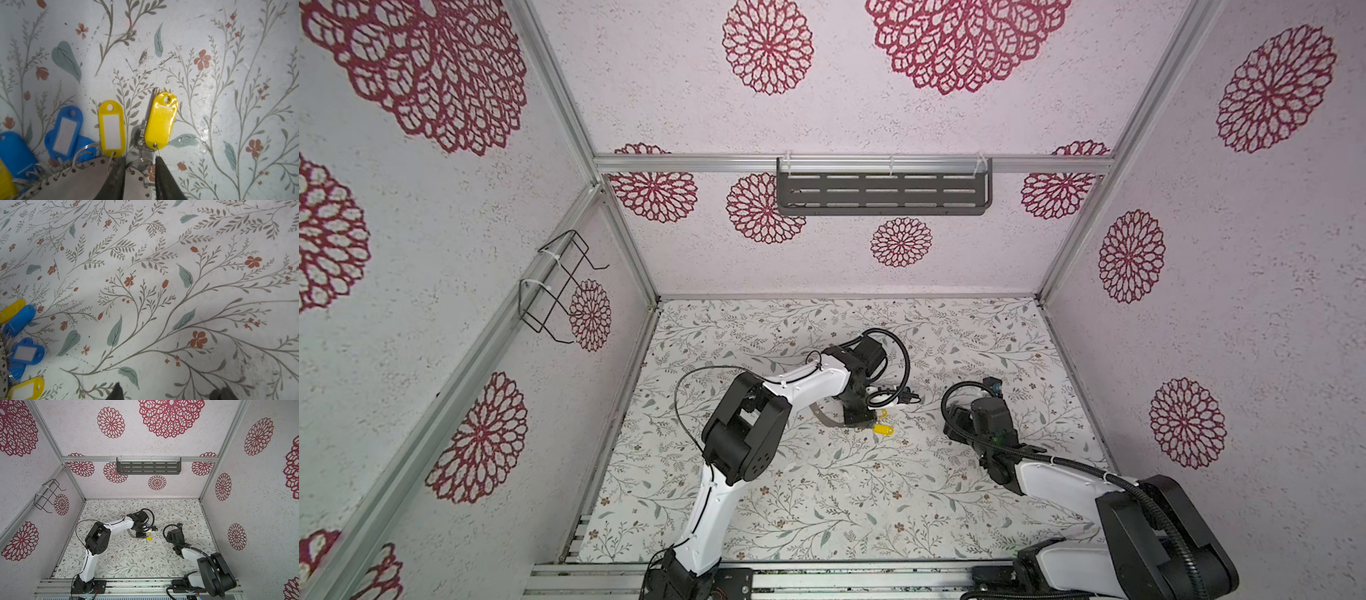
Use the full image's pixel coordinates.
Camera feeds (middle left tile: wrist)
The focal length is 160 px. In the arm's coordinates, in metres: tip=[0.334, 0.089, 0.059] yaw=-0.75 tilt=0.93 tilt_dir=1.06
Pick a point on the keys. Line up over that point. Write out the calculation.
Keys: pixel (24, 392)
Going straight down, the gripper lands at: (187, 392)
Error right in the picture ≈ -0.185 m
Error up in the picture ≈ 0.000 m
Picture right, in the arm's axes = (cos(yaw), sin(yaw)) = (cos(-0.75), sin(-0.75)) = (0.732, -0.682)
Picture up, in the arm's axes = (-sin(yaw), cos(yaw)) = (0.682, 0.732)
Move = error right · picture right + error up · picture up = -0.185 · (0.732, -0.682) + 0.000 · (0.682, 0.732) = (-0.135, 0.126) m
Goal = tip + move = (0.334, 0.089) + (-0.135, 0.126) = (0.199, 0.215) m
Distance to move = √((-0.135)² + 0.126²) = 0.185 m
Lined up to begin with (within 0.02 m)? 0.185 ≥ 0.02, so no
